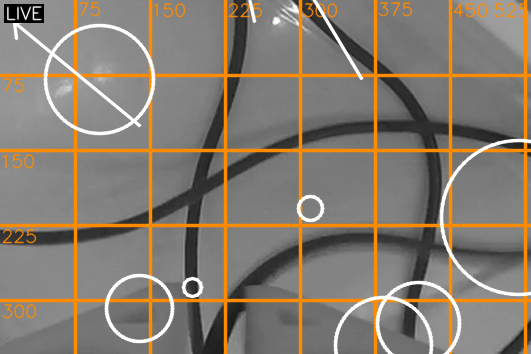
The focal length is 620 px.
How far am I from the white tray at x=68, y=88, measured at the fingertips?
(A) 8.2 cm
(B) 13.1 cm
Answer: (A)
